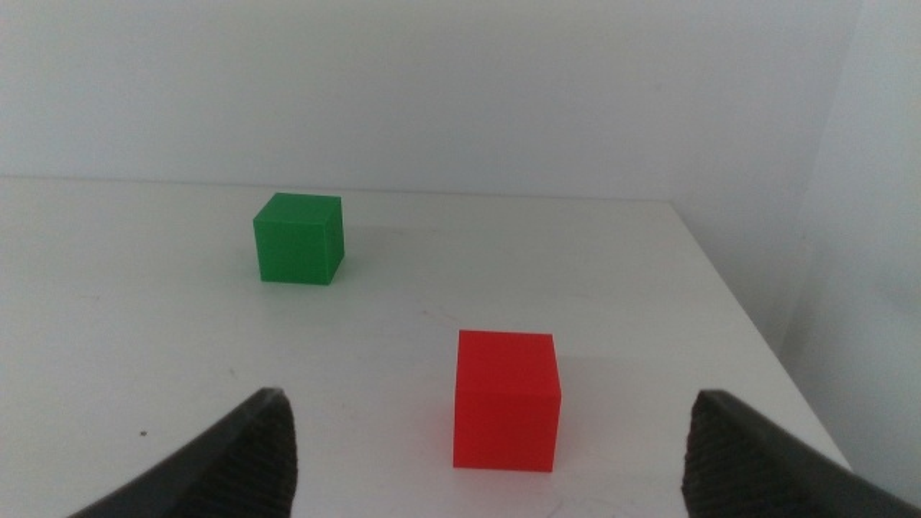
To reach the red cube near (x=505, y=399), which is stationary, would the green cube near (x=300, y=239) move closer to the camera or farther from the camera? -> closer
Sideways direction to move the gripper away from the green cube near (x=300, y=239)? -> right
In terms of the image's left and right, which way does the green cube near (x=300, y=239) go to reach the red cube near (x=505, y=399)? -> right
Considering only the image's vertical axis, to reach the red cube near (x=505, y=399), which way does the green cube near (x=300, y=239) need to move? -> down
